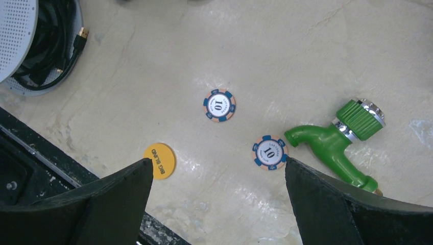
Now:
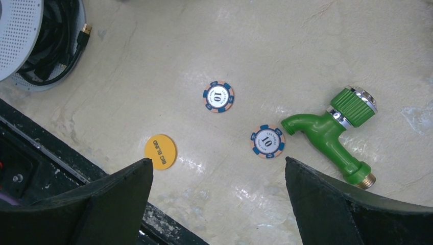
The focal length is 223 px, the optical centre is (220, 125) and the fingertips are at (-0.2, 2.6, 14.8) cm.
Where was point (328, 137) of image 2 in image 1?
[333, 150]
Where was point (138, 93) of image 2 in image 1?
[136, 99]
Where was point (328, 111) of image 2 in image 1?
[333, 123]
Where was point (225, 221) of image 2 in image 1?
[225, 234]
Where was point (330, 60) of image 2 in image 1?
[335, 70]
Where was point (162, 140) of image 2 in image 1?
[160, 149]
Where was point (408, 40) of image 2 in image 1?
[417, 50]
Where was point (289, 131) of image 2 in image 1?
[293, 143]
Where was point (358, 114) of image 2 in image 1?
[366, 128]
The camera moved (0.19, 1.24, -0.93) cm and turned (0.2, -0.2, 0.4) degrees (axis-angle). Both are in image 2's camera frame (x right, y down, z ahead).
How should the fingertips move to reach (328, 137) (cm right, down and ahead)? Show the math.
In image 1: (333, 150)
Lens distortion: small
Corrected for the turn = (333, 150) rotated by (-0.2, 0.2, -0.4) degrees = (334, 150)
Disparity in y = 150 - 137 = 13 px
Pixels from centre = 150 - 125 = 25 px
Depth = (focal length × move down - pixels from centre × move ahead) / disparity = (223 × 1.24 - 25 × (-0.93)) / 13 = (276.52 - (-23.25)) / 13 = 299.77 / 13 = 23.1 cm
Right of the camera = (x - centre x) × depth / focal length = (328 - 220) × 23.1 / 223 = 11.2 cm
Down from the camera = (y - centre y) × depth / focal length = (137 - 125) × 23.1 / 223 = 1.2 cm
Offset = (right, down, depth) - fingertips = (11.2, 1.2, 23.1) - (-0.2, 2.6, 14.8) = (11.4, -1.4, 8.3) cm
Between the fingers? no
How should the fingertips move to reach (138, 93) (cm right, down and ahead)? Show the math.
In image 1: (136, 99)
Lens distortion: small
Corrected for the turn = (136, 99) rotated by (-0.2, 0.2, -0.4) degrees = (137, 100)
Disparity in y = 100 - 93 = 7 px, too small to triangulate
Depth by eye ≈ 31.3 cm
Right of the camera = (x - centre x) × depth / focal length = (138 - 220) × 31.3 / 223 = -11.5 cm
Down from the camera = (y - centre y) × depth / focal length = (93 - 125) × 31.3 / 223 = -4.5 cm
Offset = (right, down, depth) - fingertips = (-11.5, -4.5, 31.3) - (-0.2, 2.6, 14.8) = (-11.3, -7.1, 16.5) cm
Between the fingers? no
